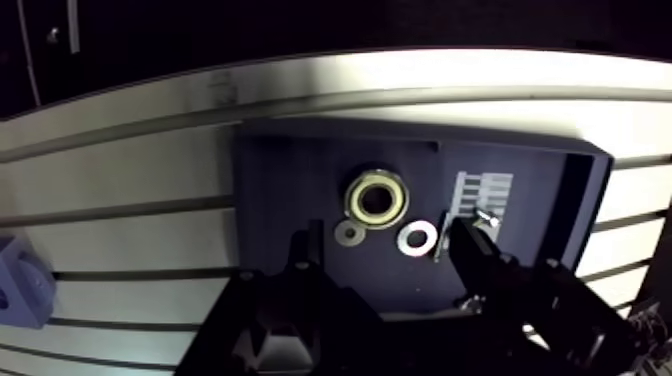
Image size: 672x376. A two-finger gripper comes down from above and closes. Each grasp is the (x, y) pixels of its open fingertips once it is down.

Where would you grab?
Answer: [[443, 156], [447, 106]]

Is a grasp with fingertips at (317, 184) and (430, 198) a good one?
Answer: Yes

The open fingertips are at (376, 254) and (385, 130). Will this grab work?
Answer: No

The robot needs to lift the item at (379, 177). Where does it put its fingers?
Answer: [[327, 217], [421, 174]]

